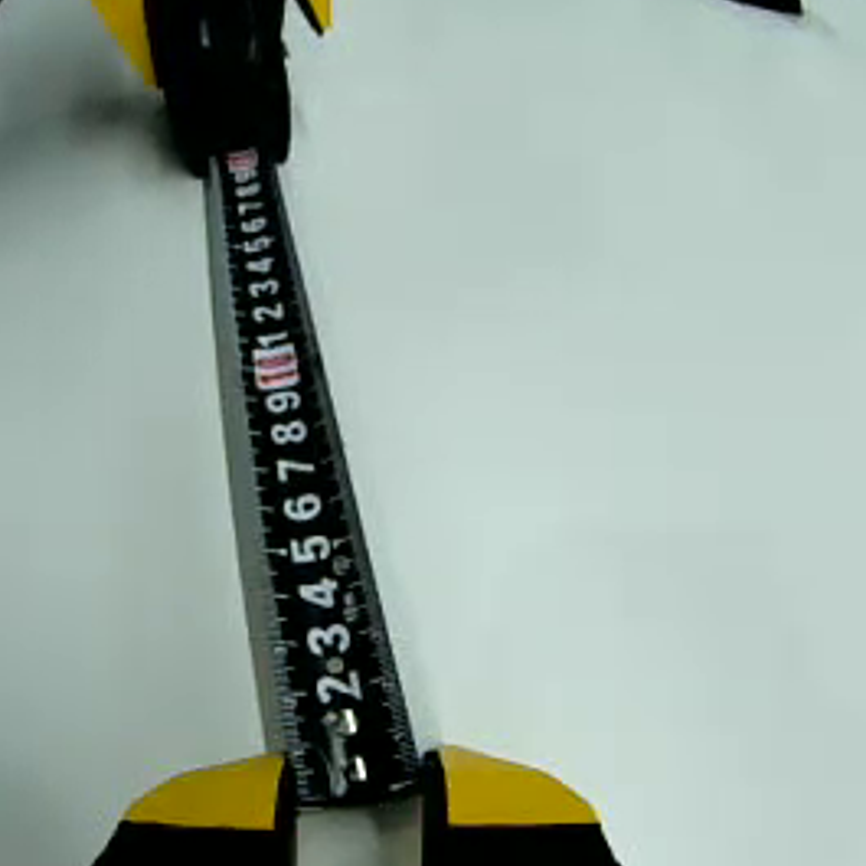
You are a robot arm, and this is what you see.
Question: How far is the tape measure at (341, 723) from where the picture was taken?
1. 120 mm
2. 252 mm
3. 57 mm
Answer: 1

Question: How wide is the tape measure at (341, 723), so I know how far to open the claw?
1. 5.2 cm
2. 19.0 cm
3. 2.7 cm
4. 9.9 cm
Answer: 3

